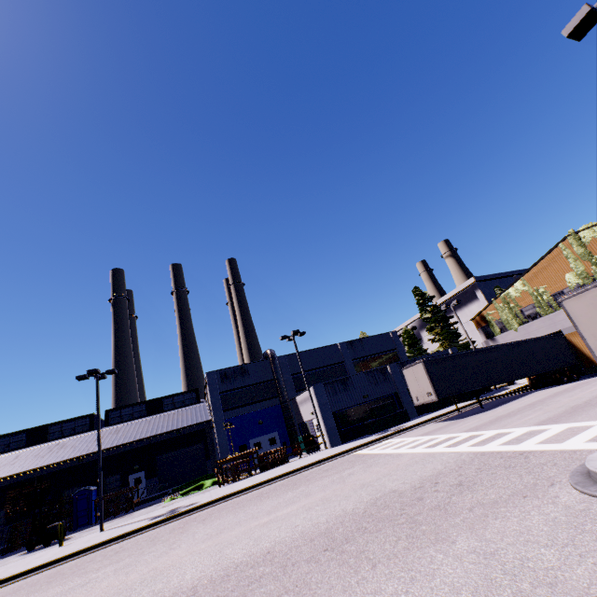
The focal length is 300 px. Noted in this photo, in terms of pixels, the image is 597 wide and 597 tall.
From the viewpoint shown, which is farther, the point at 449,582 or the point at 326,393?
the point at 326,393

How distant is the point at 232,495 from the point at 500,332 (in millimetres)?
29755

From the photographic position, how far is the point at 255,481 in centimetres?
1852

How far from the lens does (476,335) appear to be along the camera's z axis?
168 ft

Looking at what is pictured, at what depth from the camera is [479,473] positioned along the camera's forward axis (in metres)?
8.22

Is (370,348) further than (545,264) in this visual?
Yes

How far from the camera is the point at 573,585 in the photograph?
3508 mm

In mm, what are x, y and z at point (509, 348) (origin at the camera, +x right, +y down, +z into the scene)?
(16799, 3968, 23734)

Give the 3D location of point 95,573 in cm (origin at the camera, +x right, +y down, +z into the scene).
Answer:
(-716, 969, 1053)

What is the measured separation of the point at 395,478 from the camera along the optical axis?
10.3 metres

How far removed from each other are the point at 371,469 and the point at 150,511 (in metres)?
18.1

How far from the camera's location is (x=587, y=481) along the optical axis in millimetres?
5691

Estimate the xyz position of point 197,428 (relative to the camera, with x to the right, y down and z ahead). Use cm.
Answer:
(-1202, 1545, 3544)

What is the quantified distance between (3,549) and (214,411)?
18308mm

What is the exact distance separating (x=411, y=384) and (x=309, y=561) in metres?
17.9

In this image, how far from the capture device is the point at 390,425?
81.7ft

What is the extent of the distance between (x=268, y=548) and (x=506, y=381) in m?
21.6

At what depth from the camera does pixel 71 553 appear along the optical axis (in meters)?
14.2

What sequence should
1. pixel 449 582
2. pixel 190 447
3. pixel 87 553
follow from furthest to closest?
pixel 190 447
pixel 87 553
pixel 449 582

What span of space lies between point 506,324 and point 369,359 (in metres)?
15.1

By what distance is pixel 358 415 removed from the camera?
25.9m

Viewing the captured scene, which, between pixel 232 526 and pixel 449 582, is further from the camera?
pixel 232 526

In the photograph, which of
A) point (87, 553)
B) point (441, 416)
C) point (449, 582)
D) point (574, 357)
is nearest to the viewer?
point (449, 582)
